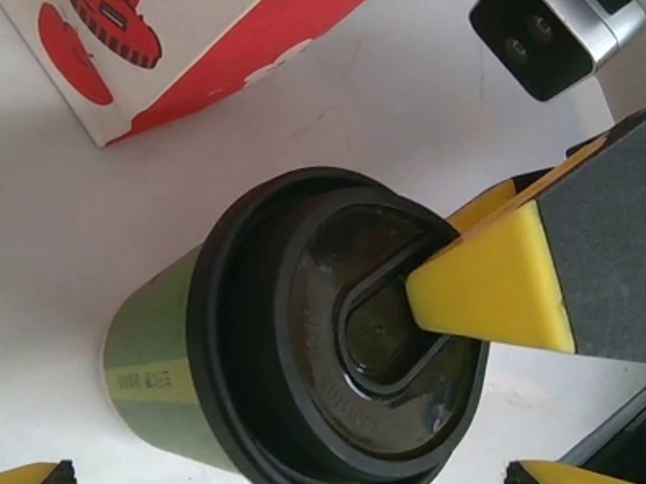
What's the camera's distance to pixel (x=133, y=53)? [m] Tell me briefly. Roughly 0.202 meters from the viewpoint.
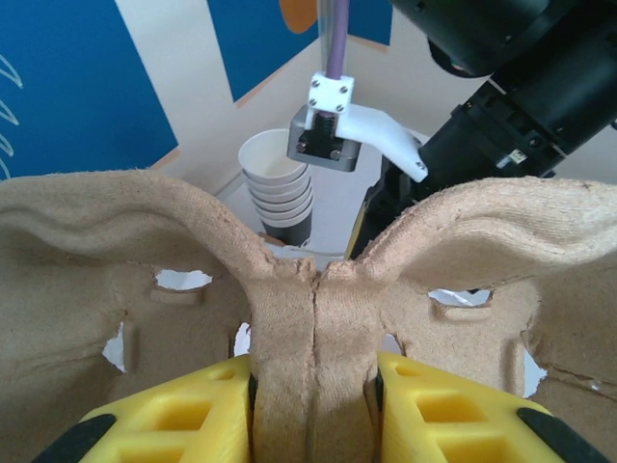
What's the camera's distance to pixel (x=139, y=208)? [m] Tell me briefly. Roughly 0.079 meters from the viewpoint.
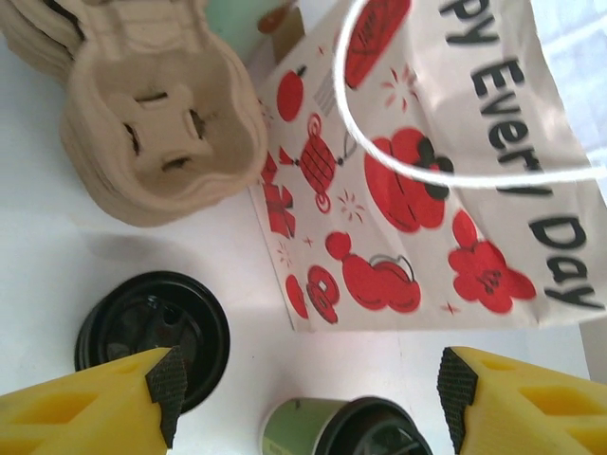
What's the camera's distance to pixel (x=336, y=279)? [m] Tell me briefly. Roughly 0.270 meters from the viewpoint.
